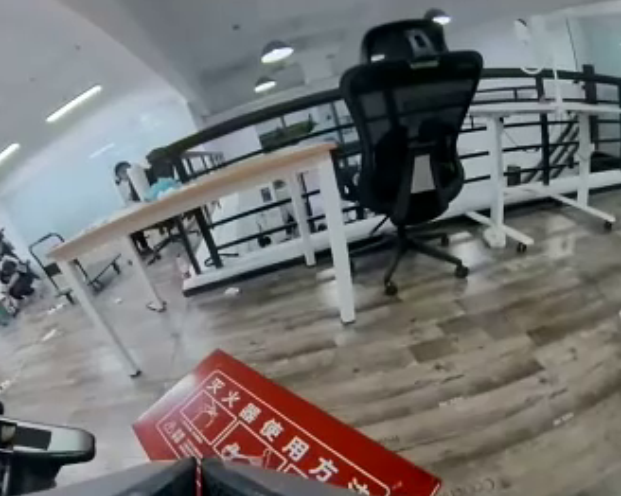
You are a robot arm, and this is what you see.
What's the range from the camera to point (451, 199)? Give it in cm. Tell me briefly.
Point (451, 199) appears at a camera distance of 134.2 cm.
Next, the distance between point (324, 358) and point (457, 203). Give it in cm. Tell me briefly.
A string stretched from point (324, 358) to point (457, 203) would measure 167.5 cm.
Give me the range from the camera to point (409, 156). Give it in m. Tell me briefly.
Relative to the camera, point (409, 156) sits at a depth of 1.198 m.
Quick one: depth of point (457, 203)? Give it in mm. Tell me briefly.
Measured from the camera, point (457, 203) is 2219 mm away.
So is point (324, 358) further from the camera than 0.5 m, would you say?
Yes.
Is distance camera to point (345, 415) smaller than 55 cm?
No.
